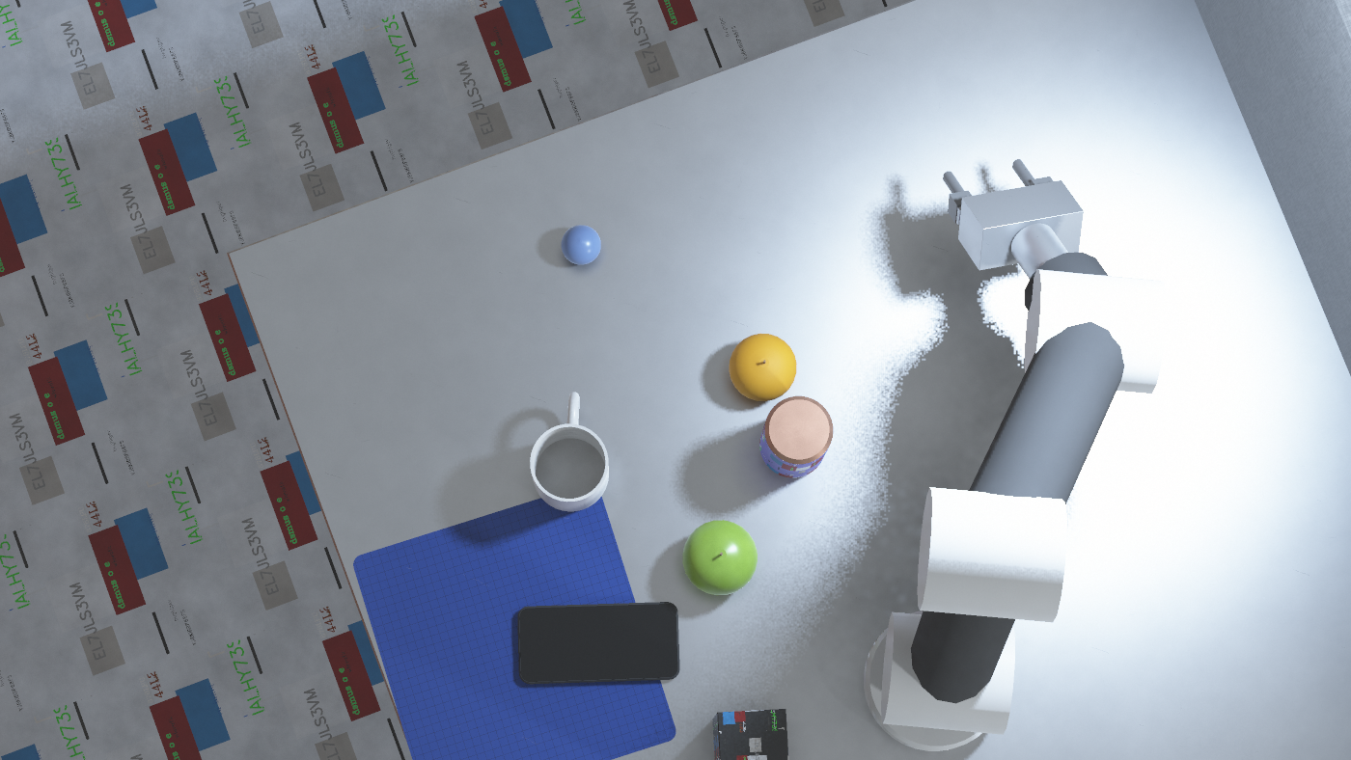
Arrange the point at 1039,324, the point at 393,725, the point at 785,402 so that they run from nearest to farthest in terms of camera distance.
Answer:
the point at 1039,324 < the point at 785,402 < the point at 393,725

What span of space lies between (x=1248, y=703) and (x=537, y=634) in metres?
0.703

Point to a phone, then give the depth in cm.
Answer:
(598, 642), 313.1 cm

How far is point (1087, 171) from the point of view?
3217 mm

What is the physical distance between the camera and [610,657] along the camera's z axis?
123.20 inches

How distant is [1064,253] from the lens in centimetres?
293.9

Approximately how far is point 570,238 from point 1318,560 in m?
0.808

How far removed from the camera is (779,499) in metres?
3.163

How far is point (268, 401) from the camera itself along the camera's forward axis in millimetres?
3957

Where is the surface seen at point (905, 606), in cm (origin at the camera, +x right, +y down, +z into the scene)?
(22.7, 22.4, 315.0)

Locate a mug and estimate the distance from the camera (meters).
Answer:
[569, 464], 3.161 meters

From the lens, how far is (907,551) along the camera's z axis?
3158mm

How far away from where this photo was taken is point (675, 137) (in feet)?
10.548

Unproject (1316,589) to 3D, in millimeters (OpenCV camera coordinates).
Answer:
(635, 208, 3158)

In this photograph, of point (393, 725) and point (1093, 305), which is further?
point (393, 725)

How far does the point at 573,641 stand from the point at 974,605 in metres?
0.580

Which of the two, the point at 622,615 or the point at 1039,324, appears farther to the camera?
the point at 622,615

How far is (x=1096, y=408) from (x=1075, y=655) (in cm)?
41.6

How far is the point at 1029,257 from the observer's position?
9.786ft
